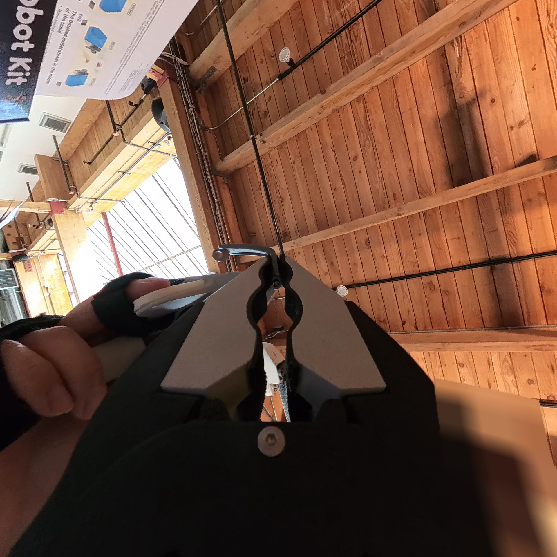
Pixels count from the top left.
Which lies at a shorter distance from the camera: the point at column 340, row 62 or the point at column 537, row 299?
The point at column 537, row 299.
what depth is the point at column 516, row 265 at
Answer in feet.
6.3 feet.
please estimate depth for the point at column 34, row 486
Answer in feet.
0.4 feet.
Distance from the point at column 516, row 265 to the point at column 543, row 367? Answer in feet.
2.9 feet.
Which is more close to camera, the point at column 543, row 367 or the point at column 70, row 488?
The point at column 70, row 488.
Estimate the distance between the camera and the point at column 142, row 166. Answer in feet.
15.2 feet.
